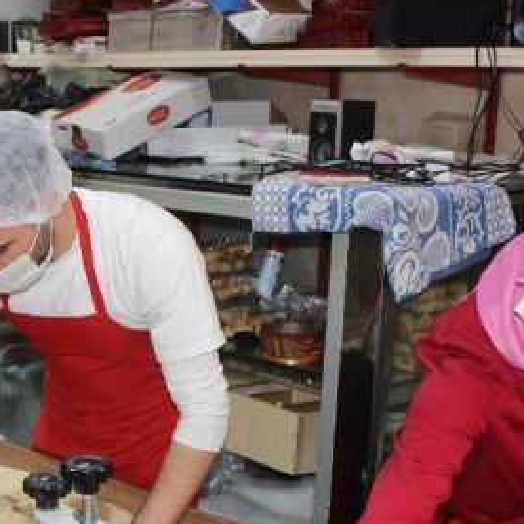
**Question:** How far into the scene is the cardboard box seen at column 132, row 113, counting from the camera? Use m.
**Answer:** 3.26 m

